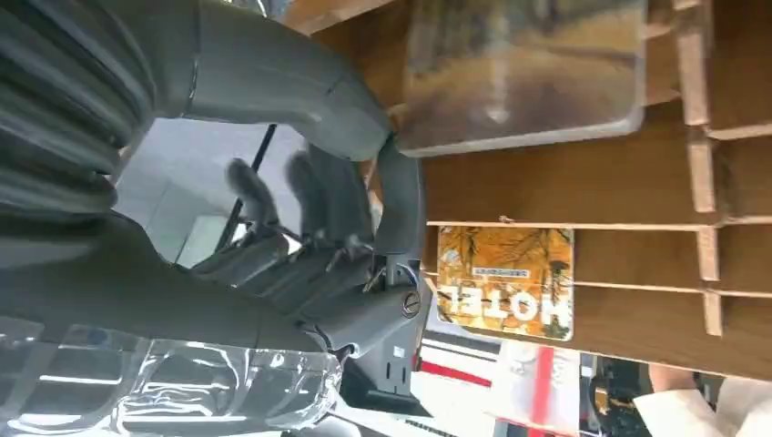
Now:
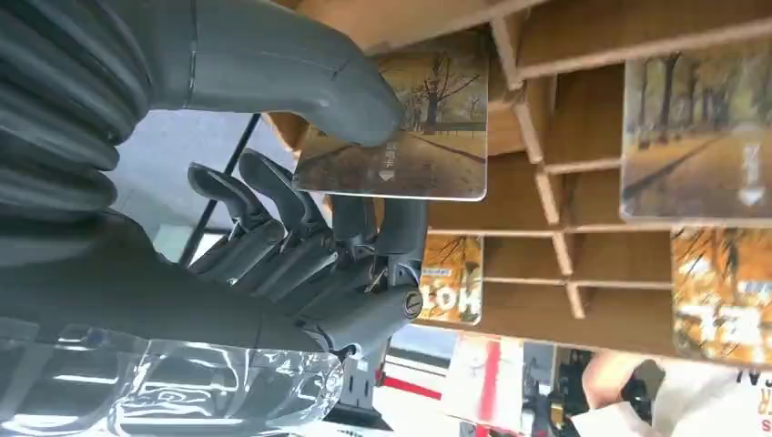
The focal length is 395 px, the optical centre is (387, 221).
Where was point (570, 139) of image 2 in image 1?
[751, 86]
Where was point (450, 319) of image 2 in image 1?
[530, 332]
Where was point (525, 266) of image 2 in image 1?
[640, 268]
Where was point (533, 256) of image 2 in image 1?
[650, 254]
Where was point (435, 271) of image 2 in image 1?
[508, 272]
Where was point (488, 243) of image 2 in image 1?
[581, 238]
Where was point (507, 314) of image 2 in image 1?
[609, 328]
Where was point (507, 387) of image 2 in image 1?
[563, 389]
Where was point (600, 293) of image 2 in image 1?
[744, 303]
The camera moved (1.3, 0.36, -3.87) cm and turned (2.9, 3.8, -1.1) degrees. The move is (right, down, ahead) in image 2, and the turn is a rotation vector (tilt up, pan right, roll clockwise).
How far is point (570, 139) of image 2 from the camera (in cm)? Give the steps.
In image 1: (751, 86)
Lens distortion: small
Without the rotation = (751, 86) rotated by (-2.9, -3.8, 1.1) degrees = (703, 121)
Parallax in x = 703 - 570 = 133 px
Pixels from centre = 703 - 387 = 316 px
Depth = (focal length * move right - pixels from centre * move ahead) / parallax = (395 * 1.3 - 316 * (-3.87)) / 133 = (513.5 - (-1222.92)) / 133 = 1736.42 / 133 = 13.1 cm
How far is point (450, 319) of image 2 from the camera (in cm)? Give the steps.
In image 1: (530, 332)
Lens distortion: small
Without the rotation = (530, 332) rotated by (-2.9, -3.8, 1.1) degrees = (501, 354)
Parallax in x = 501 - 450 = 51 px
Pixels from centre = 501 - 387 = 114 px
Depth = (focal length * move right - pixels from centre * move ahead) / parallax = (395 * 1.3 - 114 * (-3.87)) / 51 = (513.5 - (-441.18)) / 51 = 954.68 / 51 = 18.7 cm
